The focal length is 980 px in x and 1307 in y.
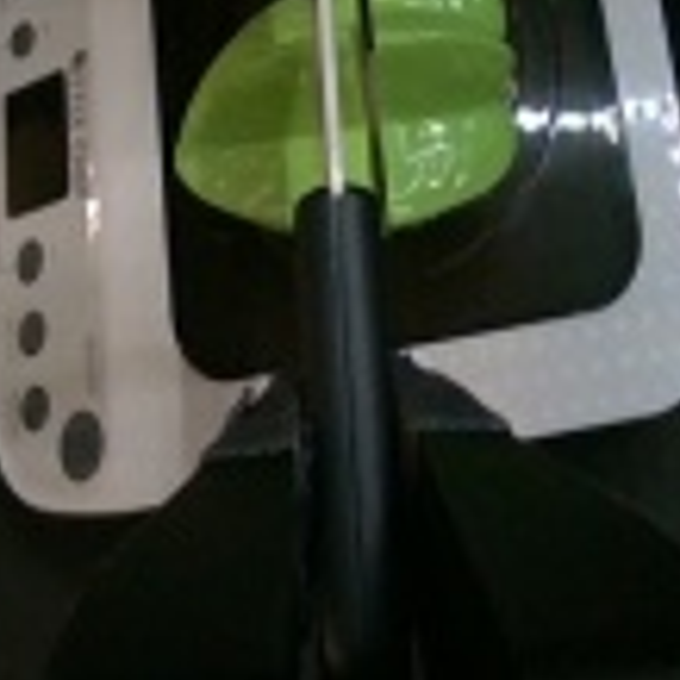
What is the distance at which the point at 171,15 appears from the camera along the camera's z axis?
25.8 cm

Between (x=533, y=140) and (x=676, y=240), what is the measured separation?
0.125ft

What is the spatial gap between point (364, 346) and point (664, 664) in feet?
0.169

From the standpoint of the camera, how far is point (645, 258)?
232mm

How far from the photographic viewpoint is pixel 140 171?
0.248m

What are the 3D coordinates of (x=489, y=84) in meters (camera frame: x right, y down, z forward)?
(0.032, -0.041, 0.210)

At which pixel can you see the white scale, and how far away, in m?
(77, 90), 0.257 m

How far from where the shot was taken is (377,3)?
0.683 feet

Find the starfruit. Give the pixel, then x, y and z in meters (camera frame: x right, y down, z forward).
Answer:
[371,77], at (0.006, -0.041, 0.206)

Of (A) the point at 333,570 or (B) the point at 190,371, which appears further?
(B) the point at 190,371

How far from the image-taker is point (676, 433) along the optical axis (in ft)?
0.847

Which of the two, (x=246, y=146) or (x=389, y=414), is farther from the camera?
(x=246, y=146)

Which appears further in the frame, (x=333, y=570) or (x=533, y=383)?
(x=533, y=383)

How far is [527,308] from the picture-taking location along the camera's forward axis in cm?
23.3

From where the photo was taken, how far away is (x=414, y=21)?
20.7cm

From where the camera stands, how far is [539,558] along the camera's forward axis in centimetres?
8.9

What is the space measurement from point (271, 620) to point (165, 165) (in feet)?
0.592

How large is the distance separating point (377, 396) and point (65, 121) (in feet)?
0.549

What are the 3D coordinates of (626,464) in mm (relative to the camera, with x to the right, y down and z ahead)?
(74, 24, 258)
